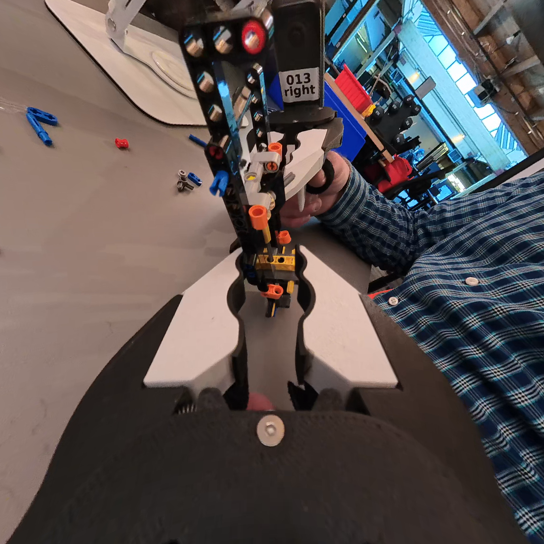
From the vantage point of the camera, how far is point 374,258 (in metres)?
0.44

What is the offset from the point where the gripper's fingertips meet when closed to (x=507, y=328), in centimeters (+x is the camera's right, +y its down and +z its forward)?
(19.3, 6.2, 3.6)

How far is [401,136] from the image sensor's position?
1.65 m

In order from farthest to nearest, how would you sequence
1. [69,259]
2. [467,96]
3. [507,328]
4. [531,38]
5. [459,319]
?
[467,96], [531,38], [459,319], [507,328], [69,259]

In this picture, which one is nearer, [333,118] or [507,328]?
[507,328]

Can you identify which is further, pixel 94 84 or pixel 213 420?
pixel 94 84

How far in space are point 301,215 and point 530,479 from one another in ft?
0.93

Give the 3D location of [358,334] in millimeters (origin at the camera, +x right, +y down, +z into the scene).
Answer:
(29, 21, 76)

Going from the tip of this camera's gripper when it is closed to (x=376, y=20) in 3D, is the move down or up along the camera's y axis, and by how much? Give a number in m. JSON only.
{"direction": "up", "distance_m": 5.255}

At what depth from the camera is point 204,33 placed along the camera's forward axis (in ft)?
0.21

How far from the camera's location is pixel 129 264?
159 millimetres

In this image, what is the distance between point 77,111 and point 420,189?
16.366 ft

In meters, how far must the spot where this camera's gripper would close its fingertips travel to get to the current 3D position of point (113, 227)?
0.12

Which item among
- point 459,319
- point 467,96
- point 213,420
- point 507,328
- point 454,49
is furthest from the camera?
point 467,96

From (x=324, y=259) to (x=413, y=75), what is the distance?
275.02 inches

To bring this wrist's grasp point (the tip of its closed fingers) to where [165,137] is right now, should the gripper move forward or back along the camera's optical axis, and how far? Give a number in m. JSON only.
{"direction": "forward", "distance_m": 0.097}

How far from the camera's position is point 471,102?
489.4 cm

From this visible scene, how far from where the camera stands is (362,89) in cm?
150.6

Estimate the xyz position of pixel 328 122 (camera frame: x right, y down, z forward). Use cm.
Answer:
(5.5, -14.4, 22.0)

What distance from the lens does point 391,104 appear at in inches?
63.00

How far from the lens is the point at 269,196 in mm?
110

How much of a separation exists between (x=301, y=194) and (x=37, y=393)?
20.7 centimetres

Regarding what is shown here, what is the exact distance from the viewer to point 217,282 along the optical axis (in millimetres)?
101

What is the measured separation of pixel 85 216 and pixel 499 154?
747.2 centimetres

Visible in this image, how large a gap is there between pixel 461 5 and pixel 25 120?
284.56 inches

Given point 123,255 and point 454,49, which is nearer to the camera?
point 123,255

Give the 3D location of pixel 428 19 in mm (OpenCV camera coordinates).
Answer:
(3147, -5076, 4597)
